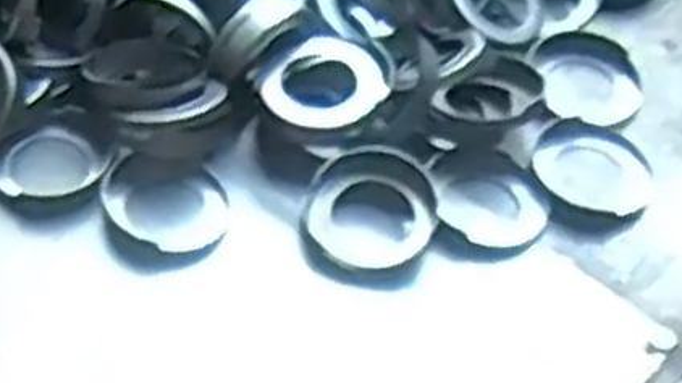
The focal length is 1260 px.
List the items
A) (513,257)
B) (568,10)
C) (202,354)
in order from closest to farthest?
(202,354) < (513,257) < (568,10)

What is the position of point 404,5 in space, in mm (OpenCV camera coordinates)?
(29, -85, 577)

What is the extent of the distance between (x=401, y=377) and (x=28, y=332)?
0.14 m

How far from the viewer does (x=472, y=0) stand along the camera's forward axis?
2.036ft

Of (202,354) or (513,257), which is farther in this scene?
(513,257)

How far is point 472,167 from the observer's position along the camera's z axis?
1.886ft

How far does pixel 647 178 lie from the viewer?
584 mm

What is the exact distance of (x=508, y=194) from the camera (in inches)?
22.40

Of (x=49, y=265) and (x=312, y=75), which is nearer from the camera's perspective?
(x=49, y=265)

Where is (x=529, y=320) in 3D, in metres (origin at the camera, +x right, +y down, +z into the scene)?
(0.076, 0.052, 0.527)

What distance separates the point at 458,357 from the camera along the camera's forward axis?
1.681ft

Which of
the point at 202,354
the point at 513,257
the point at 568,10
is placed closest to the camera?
the point at 202,354

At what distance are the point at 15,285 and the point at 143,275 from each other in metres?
0.05

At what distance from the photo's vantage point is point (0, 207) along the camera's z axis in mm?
513

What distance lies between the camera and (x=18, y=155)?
535 millimetres

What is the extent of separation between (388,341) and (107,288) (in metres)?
0.11

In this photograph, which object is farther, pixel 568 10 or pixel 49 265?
pixel 568 10

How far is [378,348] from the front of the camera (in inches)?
19.98

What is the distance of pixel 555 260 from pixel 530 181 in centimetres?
4.3

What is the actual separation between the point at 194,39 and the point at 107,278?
0.12m

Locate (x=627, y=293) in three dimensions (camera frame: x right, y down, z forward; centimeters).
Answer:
(11.9, 4.2, 54.3)

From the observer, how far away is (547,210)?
559 mm

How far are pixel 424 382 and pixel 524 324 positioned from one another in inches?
2.10
